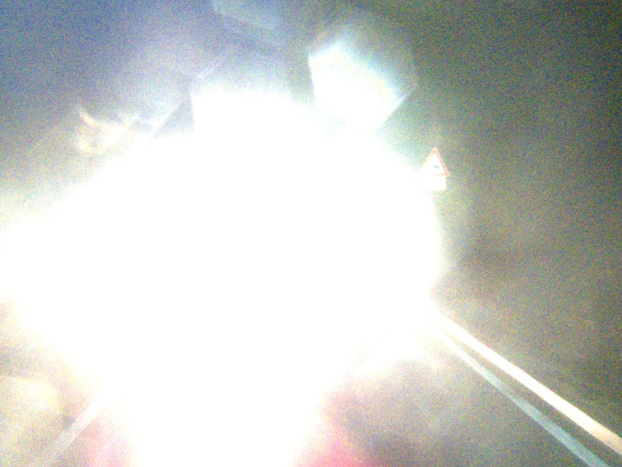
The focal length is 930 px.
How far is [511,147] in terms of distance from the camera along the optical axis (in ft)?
78.9

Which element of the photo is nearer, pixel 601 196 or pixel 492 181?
pixel 601 196

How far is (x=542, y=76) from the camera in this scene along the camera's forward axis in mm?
20528

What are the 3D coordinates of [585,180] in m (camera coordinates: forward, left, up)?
(18.75, -5.55, 1.02)

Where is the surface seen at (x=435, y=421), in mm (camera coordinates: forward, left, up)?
(24259, -3227, -4646)

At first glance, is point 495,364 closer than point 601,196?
Yes

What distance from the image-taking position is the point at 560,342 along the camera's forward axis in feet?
39.4

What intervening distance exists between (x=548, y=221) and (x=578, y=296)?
6.84 m

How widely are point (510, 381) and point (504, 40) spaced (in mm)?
16290

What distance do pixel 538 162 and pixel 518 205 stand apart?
2.49 meters

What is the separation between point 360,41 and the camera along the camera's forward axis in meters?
33.2

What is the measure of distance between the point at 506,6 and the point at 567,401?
16.4 m

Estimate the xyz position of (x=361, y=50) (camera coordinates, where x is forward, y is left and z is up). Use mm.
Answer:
(32930, -1801, 6201)

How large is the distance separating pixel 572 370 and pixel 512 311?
5.82 m

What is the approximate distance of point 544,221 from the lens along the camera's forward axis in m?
20.9

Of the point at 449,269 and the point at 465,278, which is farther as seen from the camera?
the point at 449,269

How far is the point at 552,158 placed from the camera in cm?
2039

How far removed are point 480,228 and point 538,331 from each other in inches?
439

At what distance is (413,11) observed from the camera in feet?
88.3

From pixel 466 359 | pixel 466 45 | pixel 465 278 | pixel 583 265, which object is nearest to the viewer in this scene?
pixel 466 359

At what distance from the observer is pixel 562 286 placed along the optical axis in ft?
48.9

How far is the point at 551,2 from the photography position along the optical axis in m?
22.5

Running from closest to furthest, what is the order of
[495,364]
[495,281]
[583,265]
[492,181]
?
[495,364], [583,265], [495,281], [492,181]
